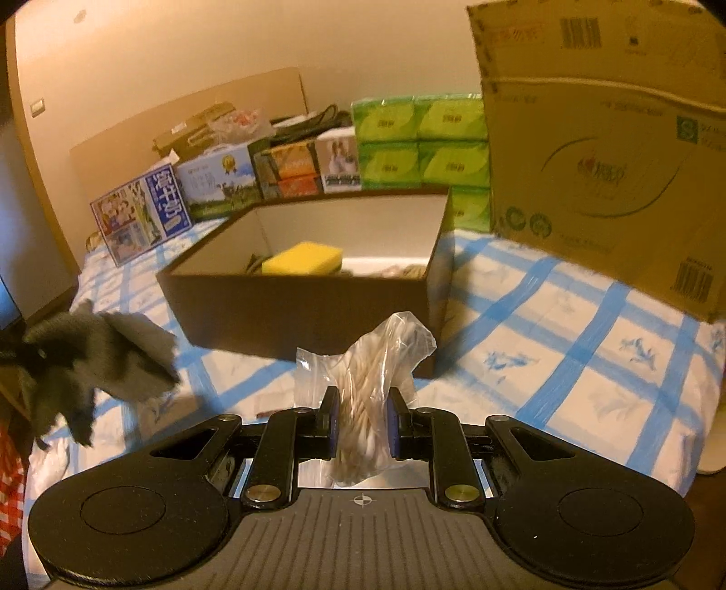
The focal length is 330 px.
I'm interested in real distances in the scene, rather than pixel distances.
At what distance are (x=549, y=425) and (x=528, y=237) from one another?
0.34 meters

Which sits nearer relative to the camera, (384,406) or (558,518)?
(558,518)

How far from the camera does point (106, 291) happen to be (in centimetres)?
69.0

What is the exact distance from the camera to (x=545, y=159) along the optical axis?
0.40m

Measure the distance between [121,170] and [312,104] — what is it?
111.2 cm

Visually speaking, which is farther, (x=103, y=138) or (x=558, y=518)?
(x=103, y=138)

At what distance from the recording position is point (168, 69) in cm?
119.5

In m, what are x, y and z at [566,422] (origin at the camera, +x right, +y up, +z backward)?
(0.181, -0.097, -0.251)

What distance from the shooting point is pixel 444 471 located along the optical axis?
0.211ft

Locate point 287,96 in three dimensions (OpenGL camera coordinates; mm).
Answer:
(-429, 1236, -1624)

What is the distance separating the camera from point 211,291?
0.35 m

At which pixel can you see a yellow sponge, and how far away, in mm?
(304, 258), 465 mm

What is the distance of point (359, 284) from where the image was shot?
0.28 metres

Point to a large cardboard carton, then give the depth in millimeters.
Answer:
[608,154], 305 millimeters

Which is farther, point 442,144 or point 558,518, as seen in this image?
point 442,144

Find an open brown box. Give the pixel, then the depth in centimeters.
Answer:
(308, 299), 31.1 centimeters

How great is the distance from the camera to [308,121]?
1410 mm

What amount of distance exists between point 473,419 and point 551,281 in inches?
9.70

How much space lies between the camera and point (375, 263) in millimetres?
530

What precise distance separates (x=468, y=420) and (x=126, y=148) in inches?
70.80
